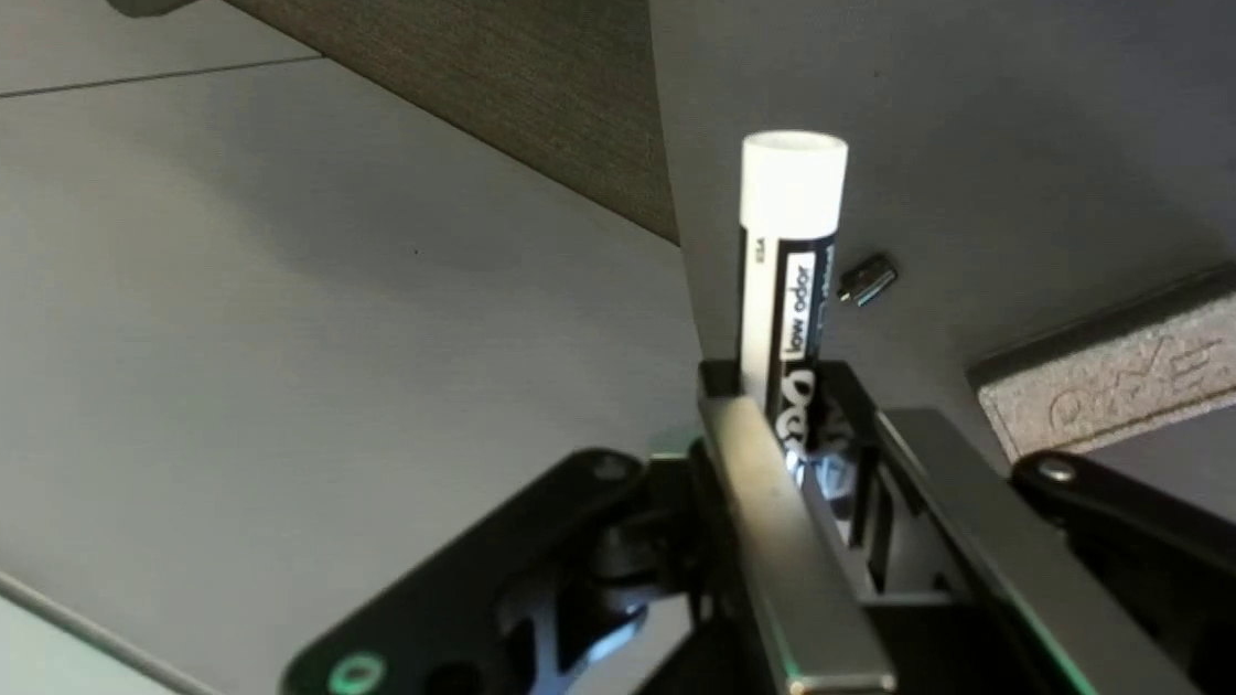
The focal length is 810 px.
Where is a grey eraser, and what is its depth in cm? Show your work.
Location: (1147, 376)
Edges: (1114, 309), (1159, 427)
Span in pixels = sqrt((1159 - 1114)^2 + (427 - 309)^2) = 126 px
Actual span: about 5.6 cm
Depth = focal length * actual span / span in pixels = 810 * 5.6 / 126 = 36.0 cm
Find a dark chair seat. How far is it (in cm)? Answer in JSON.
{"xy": [1024, 166], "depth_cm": 36.5}
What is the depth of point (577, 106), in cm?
113.5
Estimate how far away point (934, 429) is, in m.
0.134
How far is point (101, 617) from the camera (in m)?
0.387
